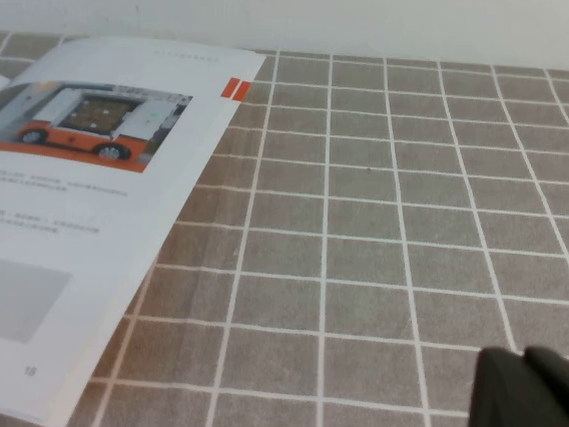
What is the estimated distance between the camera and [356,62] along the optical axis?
570 mm

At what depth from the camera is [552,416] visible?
88 millimetres

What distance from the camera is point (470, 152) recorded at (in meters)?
0.46

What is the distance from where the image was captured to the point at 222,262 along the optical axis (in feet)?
1.15

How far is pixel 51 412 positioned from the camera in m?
0.23

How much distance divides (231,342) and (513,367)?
8.49 inches

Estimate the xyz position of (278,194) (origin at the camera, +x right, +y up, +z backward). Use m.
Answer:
(-0.004, 0.012, -0.405)

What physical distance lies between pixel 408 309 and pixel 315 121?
0.20m

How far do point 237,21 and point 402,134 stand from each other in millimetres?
199

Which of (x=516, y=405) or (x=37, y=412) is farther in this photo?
(x=37, y=412)

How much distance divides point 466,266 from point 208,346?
0.530 ft

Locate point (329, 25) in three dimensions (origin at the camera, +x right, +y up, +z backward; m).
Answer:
(0.041, 0.172, -0.566)

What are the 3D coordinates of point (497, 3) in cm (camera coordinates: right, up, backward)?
(18.8, 18.5, -54.9)

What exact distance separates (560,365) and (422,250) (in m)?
0.27

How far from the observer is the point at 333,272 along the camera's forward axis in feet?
1.15

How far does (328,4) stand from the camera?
554 mm

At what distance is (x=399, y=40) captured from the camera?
573mm

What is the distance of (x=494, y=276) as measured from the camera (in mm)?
358

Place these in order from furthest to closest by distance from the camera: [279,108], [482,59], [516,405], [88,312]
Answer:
[482,59]
[279,108]
[88,312]
[516,405]

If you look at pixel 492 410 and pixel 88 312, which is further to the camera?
pixel 88 312

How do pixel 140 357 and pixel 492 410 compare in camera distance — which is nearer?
pixel 492 410

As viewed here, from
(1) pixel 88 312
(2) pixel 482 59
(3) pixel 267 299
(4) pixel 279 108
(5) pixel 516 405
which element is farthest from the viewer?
(2) pixel 482 59

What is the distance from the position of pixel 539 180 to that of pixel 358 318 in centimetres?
20.0
